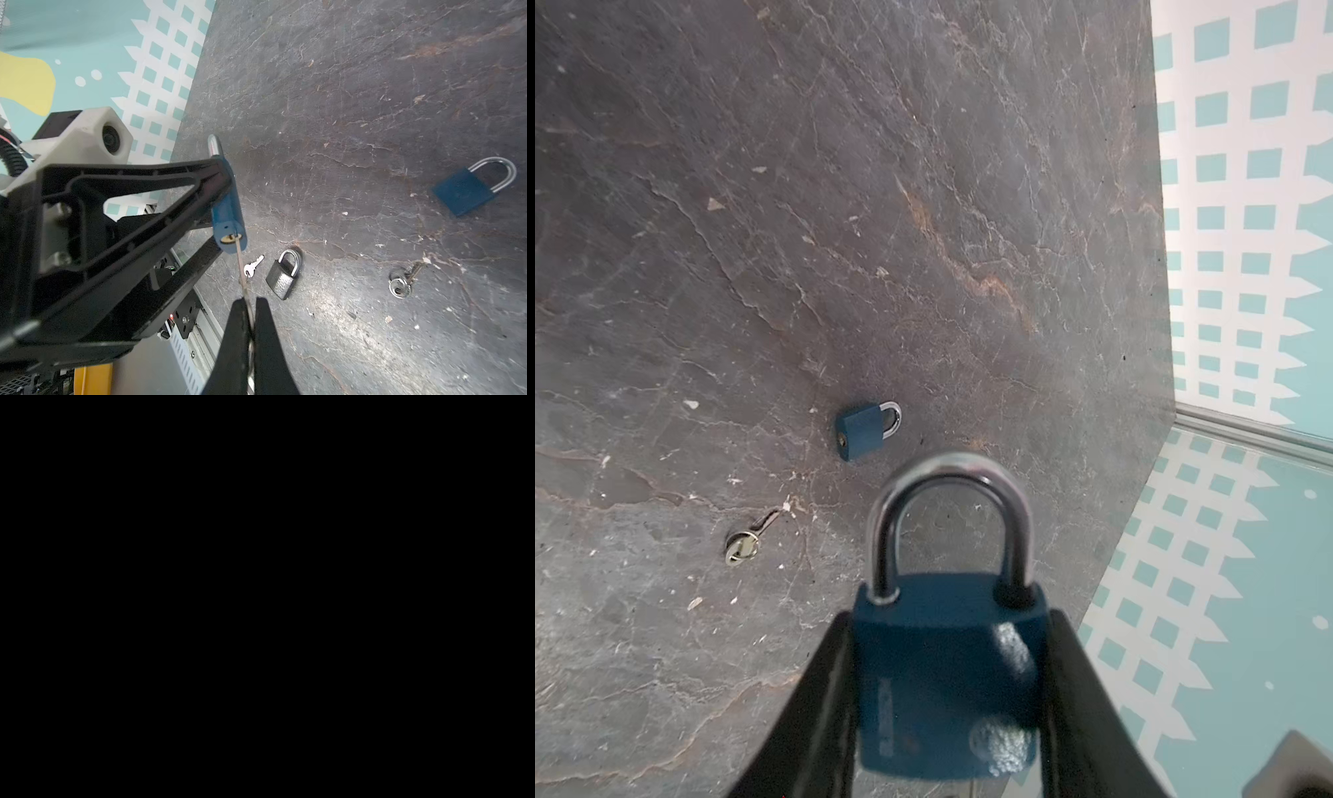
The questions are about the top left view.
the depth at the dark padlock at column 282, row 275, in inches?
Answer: 10.1 in.
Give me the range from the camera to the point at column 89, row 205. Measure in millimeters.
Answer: 93 mm.
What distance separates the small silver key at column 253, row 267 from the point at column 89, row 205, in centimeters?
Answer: 23.4 cm.
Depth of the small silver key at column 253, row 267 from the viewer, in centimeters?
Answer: 30.3 cm.
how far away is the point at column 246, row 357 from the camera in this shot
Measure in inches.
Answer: 2.6 in.
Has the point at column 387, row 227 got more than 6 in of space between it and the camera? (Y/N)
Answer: Y.
